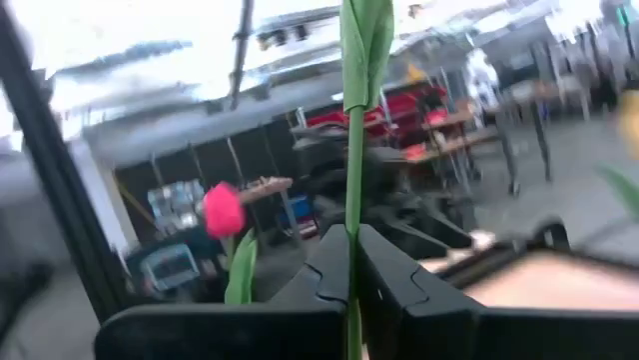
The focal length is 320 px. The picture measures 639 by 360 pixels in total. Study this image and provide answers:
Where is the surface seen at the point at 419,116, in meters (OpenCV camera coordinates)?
(1.260, -0.836, 4.128)

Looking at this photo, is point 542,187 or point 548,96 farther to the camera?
point 548,96

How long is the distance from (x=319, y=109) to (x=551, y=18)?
10.299ft

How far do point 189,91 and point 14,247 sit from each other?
2.81m

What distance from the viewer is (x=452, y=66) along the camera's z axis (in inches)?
171.86

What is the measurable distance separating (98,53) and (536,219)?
14.538 ft

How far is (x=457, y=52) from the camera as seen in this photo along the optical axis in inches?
170.41

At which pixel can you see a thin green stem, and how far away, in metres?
[354, 190], 0.103 metres

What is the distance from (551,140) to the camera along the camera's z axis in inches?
157.07

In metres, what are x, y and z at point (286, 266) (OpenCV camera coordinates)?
(-0.328, 0.773, 2.924)

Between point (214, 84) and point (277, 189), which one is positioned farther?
point (214, 84)

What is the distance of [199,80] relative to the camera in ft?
12.72

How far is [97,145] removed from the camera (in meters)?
3.93

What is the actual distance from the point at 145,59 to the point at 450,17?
389.6cm

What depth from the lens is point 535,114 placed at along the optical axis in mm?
3720

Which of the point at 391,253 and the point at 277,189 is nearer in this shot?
the point at 391,253

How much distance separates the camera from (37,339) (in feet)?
10.78

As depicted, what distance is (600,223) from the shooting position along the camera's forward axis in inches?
89.99
